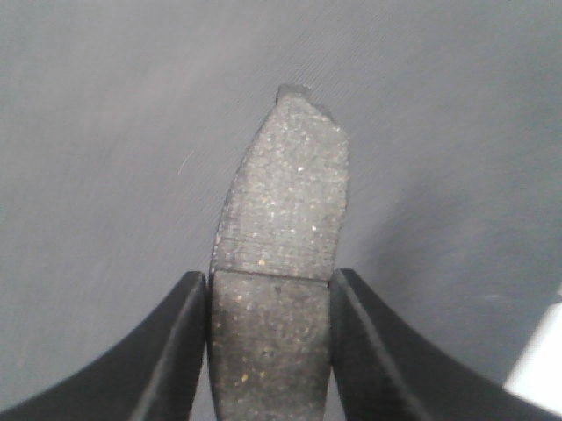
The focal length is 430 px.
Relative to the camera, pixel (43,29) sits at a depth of 33.1 cm.
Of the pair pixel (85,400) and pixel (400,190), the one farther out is pixel (400,190).
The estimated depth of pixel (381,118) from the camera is 29.9 cm.
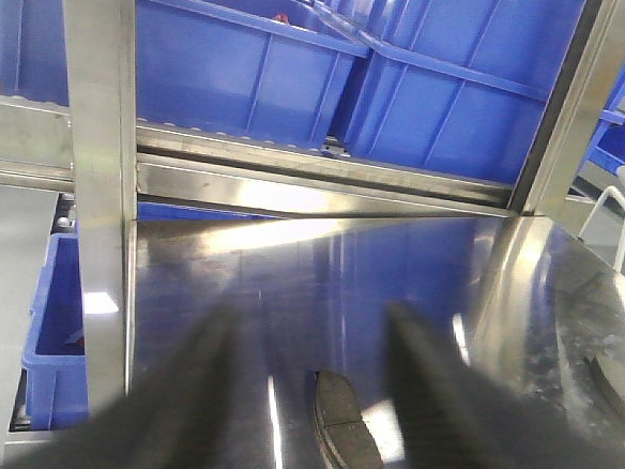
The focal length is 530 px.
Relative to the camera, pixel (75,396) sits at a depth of 85.5 cm.
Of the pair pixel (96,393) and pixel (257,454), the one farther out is pixel (96,393).
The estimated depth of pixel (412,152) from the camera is 81.1 cm.
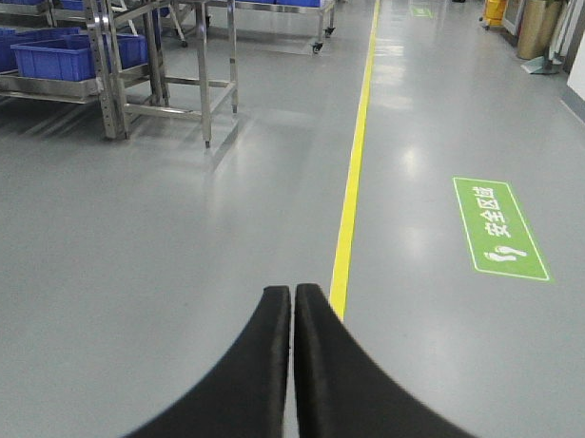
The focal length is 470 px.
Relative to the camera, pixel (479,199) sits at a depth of 208.1 cm.
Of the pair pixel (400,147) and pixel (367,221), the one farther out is pixel (400,147).
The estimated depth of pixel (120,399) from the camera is 124.6 cm.
